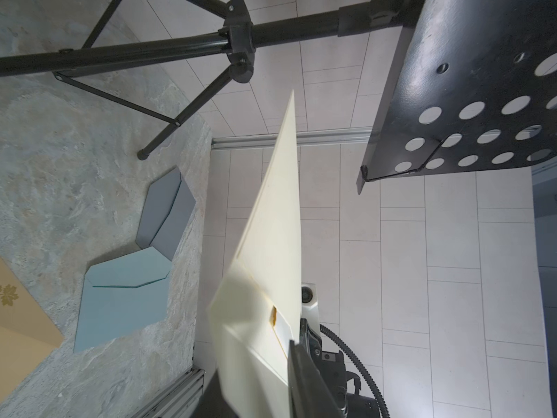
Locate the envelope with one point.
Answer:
[275,224]

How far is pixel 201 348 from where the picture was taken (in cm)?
73.3

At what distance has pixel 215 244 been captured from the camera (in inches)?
31.20

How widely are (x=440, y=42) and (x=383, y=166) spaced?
0.455 feet

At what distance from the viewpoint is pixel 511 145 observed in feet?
1.056

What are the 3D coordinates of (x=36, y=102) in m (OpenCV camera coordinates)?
(-0.317, -0.130, 0.295)

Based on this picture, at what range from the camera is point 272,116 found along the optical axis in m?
0.702

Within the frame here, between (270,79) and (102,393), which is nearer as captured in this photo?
(102,393)

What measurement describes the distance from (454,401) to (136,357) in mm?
799

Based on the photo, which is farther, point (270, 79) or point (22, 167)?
point (270, 79)

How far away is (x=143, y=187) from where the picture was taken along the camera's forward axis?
1.574ft

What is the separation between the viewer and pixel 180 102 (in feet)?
1.995

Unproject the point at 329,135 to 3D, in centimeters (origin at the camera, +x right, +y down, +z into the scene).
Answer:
(16.0, -21.7, 76.8)

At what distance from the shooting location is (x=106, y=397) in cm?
38.5

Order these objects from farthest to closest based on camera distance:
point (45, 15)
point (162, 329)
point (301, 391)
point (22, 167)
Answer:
1. point (162, 329)
2. point (45, 15)
3. point (22, 167)
4. point (301, 391)

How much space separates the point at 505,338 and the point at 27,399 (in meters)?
0.987

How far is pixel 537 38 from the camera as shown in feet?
0.679

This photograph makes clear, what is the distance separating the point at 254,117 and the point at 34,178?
535mm
